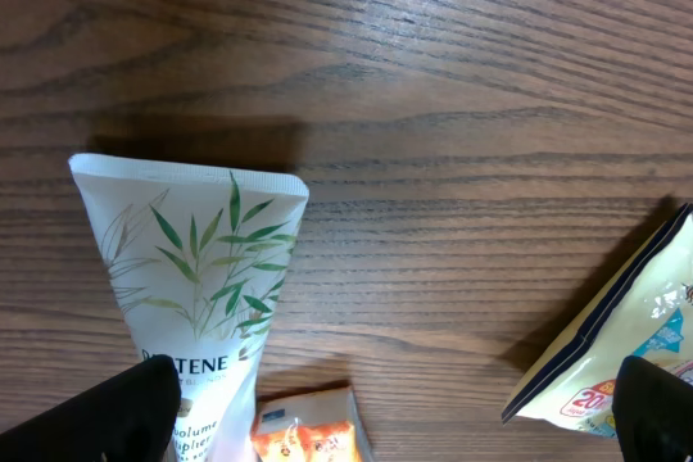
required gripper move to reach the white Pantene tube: Left by 6.5 cm, up by 1.3 cm, forward by 5.7 cm
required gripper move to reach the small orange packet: Left by 4.0 cm, down by 10.4 cm, forward by 6.8 cm
